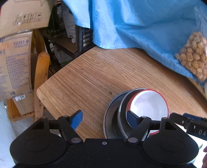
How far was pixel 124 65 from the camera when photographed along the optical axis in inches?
12.40

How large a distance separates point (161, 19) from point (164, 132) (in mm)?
377

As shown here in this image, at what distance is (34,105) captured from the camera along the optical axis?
405 millimetres

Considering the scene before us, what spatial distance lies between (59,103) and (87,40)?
0.261 meters

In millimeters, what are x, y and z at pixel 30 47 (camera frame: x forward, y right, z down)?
(219, -239, -133)

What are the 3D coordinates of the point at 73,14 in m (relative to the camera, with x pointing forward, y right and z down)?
(0.174, -0.076, -0.182)

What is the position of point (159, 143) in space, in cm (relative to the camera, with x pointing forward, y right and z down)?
(5.1, 3.8, 3.7)

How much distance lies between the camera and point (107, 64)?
0.306 metres

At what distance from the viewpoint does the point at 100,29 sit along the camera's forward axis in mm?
269

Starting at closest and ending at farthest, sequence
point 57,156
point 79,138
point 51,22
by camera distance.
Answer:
point 57,156, point 79,138, point 51,22

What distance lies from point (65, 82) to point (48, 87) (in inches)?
2.08

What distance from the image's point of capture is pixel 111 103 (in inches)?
8.08

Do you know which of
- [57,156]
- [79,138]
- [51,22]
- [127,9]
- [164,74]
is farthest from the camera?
[51,22]

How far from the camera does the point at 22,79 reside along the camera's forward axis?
27.1 cm

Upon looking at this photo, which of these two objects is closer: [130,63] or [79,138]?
[79,138]

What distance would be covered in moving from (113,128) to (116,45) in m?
0.307

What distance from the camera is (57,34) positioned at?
16.49 inches

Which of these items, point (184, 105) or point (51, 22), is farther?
point (51, 22)

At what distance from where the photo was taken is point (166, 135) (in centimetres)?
5.7

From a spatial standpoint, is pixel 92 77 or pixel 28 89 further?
pixel 28 89

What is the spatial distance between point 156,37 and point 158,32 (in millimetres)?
23

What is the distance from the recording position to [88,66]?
0.291 metres

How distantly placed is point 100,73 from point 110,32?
0.559 feet
